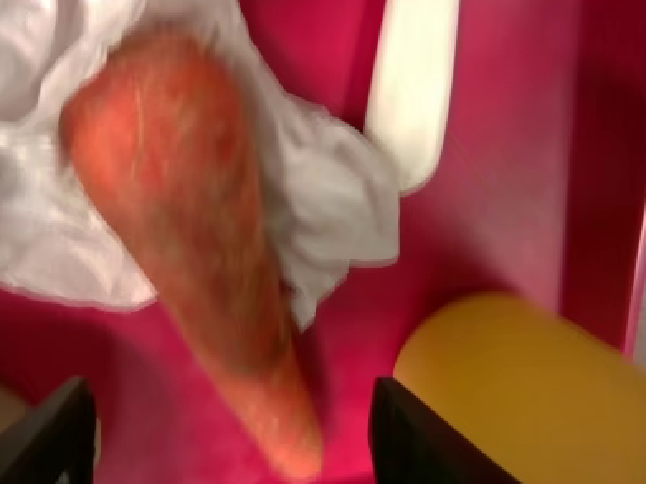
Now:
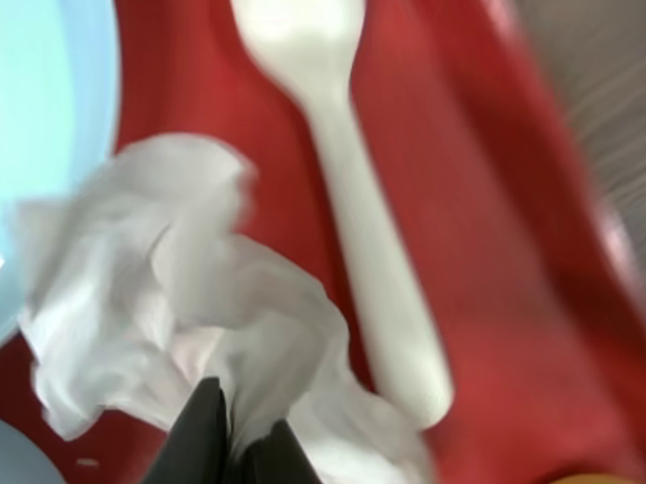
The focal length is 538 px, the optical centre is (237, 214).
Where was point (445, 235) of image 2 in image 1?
out of view
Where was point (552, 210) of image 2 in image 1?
out of view
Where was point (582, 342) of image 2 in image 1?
[566, 161]
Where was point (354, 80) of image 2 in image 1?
out of view
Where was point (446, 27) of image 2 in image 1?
out of view
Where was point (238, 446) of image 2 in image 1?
on the gripper
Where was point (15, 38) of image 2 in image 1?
out of view
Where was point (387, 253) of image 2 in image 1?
out of view
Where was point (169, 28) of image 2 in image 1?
out of view
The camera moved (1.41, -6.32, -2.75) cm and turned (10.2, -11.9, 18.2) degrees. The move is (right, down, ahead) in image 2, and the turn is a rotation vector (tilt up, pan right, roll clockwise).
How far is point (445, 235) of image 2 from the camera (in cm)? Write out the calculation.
Match in image 1: out of view, so can't triangulate
Depth by eye ≈ 15.5 cm
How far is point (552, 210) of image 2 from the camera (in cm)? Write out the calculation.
Match in image 1: out of view, so can't triangulate
Depth by eye ≈ 14.8 cm
